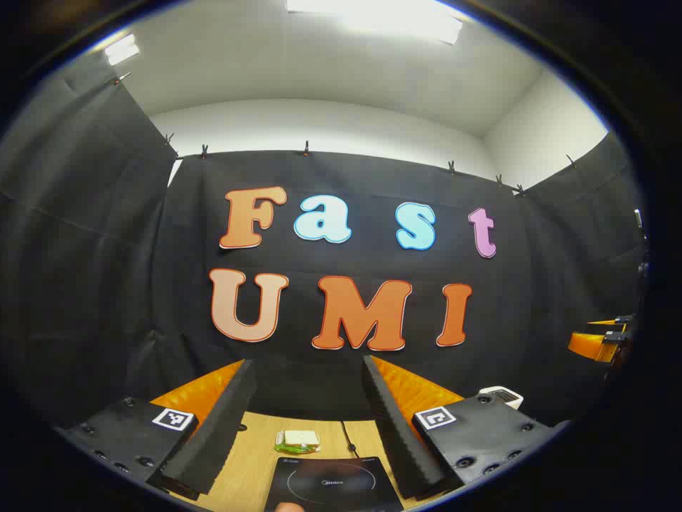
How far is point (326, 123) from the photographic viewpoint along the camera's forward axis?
2.014 metres

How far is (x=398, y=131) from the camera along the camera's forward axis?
2138 mm

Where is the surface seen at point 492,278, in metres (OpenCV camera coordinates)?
(0.702, 0.110, 0.866)

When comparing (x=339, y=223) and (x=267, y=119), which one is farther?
(x=267, y=119)

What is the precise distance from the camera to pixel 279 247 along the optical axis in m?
0.823

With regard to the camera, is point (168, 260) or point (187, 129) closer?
point (168, 260)

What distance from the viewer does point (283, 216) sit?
854 mm

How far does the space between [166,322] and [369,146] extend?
2317 mm

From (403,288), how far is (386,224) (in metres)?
0.288

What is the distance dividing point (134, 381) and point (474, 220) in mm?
1576

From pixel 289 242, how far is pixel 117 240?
2.120 ft

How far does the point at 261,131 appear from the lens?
1.887 meters

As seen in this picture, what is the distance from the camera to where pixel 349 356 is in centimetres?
77.7

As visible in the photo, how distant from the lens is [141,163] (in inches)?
22.70

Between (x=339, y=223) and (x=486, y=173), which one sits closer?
(x=339, y=223)

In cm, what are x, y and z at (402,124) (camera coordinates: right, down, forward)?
(79.3, -171.5, 216.7)

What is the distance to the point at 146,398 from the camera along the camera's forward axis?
42.6cm
